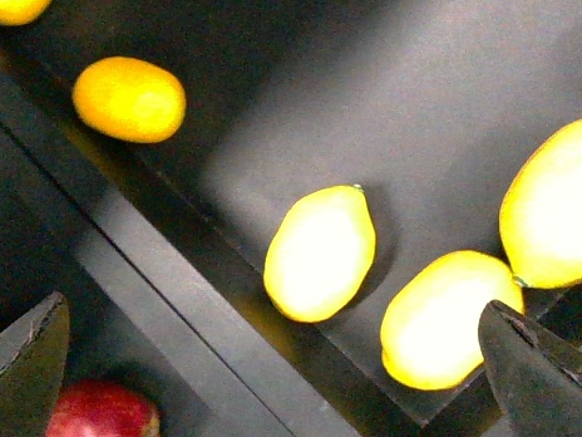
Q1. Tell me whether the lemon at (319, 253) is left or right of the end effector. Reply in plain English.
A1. For the lemon at (319, 253), it's right.

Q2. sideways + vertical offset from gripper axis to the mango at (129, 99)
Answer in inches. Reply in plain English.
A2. The sideways and vertical offset from the gripper's axis to the mango at (129, 99) is 3.0 inches to the left and 1.4 inches down.

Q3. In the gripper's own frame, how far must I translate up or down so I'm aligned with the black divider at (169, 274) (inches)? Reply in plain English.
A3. It's 4.2 inches down.

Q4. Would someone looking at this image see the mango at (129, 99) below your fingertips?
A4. No.

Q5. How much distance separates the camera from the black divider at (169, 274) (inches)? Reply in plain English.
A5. 11.1 inches or so.

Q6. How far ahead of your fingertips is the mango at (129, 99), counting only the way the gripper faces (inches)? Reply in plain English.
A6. About 9.4 inches along the axis.

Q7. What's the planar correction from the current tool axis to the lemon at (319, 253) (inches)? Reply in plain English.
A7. Move 1.5 inches to the right and 3.4 inches down.

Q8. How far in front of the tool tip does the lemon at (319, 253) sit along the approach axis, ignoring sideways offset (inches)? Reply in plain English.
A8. That'd be 5.6 inches.

